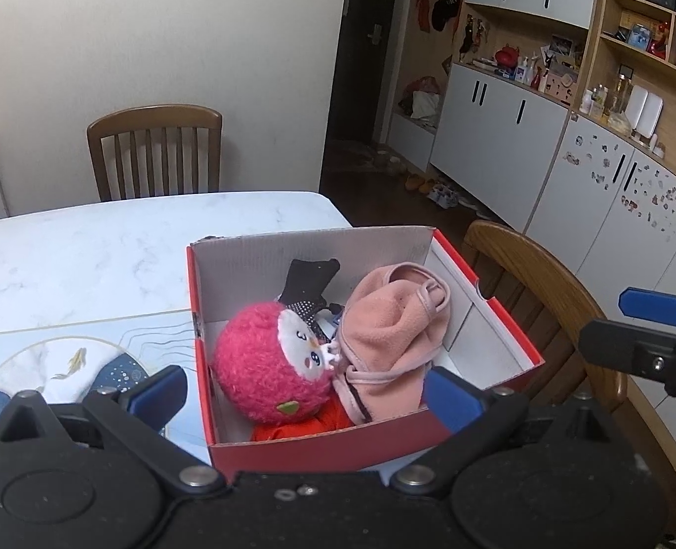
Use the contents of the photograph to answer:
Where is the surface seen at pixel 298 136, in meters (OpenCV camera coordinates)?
(-0.144, -0.526, 1.326)

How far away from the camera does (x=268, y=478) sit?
2.27 inches

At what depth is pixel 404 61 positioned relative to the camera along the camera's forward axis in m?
2.64

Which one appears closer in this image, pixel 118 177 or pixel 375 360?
pixel 375 360

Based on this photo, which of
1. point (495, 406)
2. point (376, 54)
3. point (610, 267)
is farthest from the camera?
point (376, 54)

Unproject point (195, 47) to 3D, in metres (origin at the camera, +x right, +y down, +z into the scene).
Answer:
(-0.448, -0.745, 0.969)

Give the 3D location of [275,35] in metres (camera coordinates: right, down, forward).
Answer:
(-0.196, -0.812, 1.045)

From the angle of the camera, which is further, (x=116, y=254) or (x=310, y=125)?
(x=310, y=125)

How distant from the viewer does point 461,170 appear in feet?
7.59

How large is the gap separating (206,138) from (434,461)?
48.50 inches

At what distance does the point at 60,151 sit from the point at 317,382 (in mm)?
1276

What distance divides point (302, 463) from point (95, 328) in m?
0.29

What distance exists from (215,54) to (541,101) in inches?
63.54

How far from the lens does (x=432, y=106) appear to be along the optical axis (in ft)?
8.55

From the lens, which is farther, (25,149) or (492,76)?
(492,76)

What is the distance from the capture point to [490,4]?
5.448ft

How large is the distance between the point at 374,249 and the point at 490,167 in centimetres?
198.1

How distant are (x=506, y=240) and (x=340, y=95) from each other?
259.6 centimetres

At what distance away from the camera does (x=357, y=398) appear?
0.27 meters

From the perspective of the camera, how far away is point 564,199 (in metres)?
1.61

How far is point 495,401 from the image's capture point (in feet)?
0.31

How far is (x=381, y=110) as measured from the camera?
9.667 ft

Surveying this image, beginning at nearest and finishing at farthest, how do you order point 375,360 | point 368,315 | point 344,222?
point 375,360
point 368,315
point 344,222
